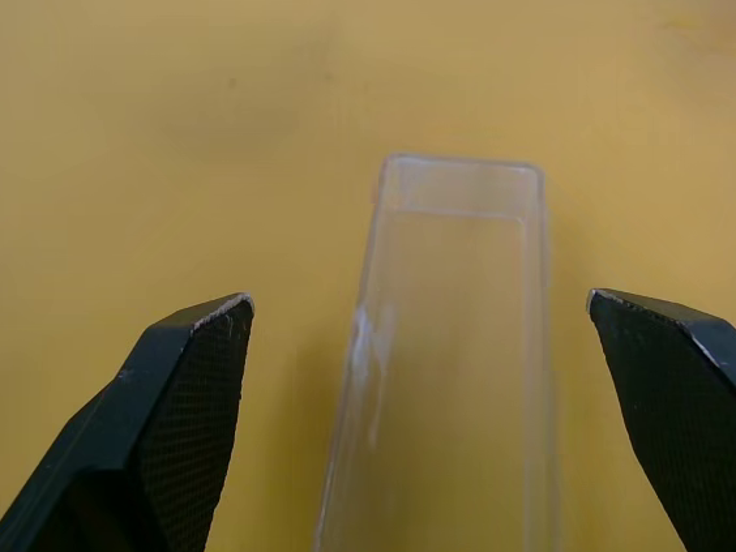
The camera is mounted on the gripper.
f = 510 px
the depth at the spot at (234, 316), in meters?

0.091 m

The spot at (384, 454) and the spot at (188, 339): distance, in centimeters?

4.6 cm

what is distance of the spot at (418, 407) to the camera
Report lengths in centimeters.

10.3 cm

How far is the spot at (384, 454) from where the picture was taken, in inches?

3.9 in

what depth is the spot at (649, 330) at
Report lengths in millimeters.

80 mm

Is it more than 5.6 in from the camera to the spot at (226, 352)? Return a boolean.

false

